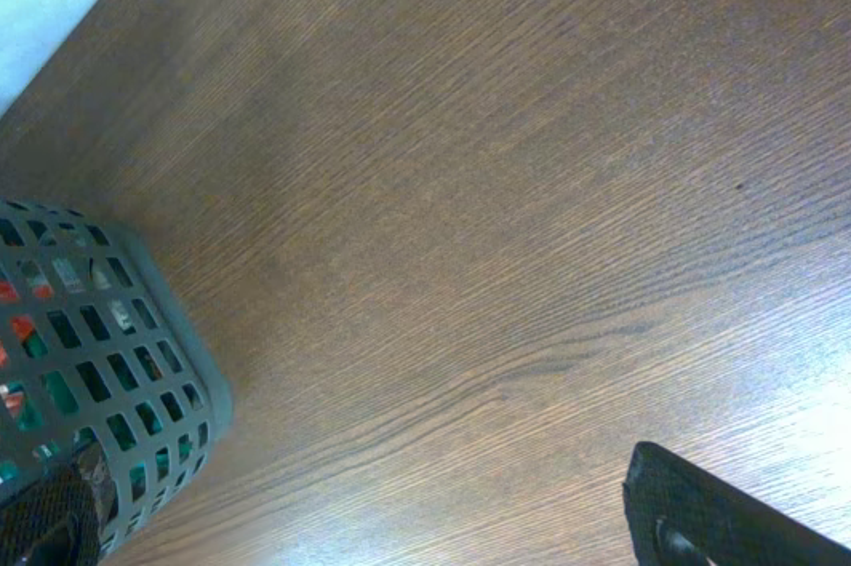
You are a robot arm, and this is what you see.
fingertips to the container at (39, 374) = 10.4 inches
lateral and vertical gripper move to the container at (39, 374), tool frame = left by 7.2 inches / down by 3.8 inches
